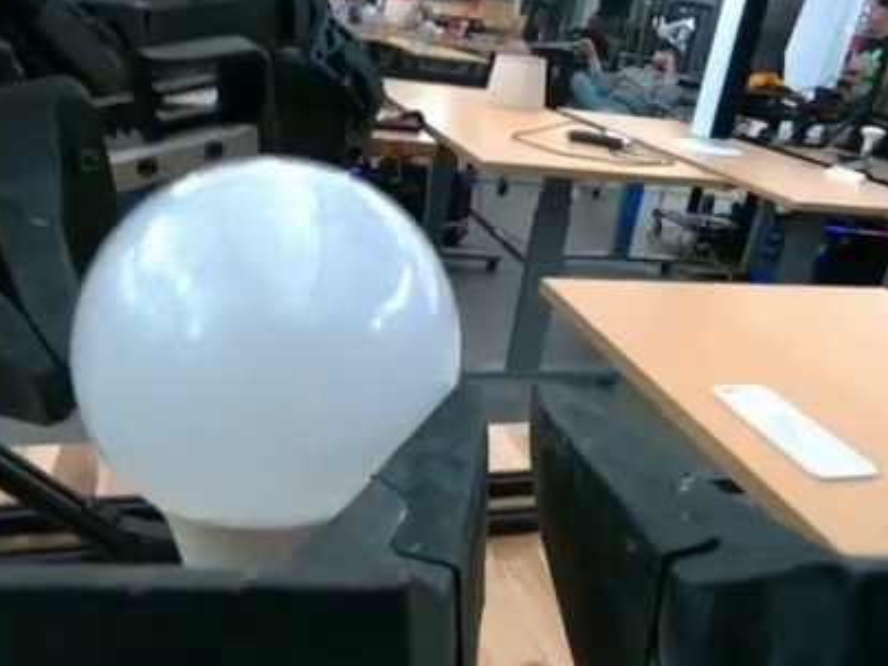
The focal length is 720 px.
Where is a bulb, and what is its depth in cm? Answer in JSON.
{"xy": [269, 337], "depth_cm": 9.2}
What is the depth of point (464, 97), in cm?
287.7
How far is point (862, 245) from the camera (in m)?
2.68
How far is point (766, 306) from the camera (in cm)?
115.8
